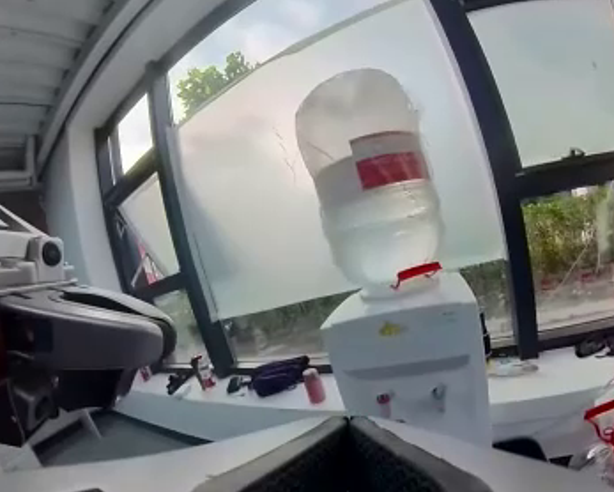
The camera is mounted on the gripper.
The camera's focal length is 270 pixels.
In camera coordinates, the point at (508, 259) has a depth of 32.1 inches.
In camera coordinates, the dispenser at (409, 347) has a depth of 17.4 inches.
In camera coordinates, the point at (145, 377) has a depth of 77.0 inches.
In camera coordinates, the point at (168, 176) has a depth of 65.9 inches.
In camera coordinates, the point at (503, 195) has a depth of 31.9 inches.
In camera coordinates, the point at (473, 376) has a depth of 15.8 inches.
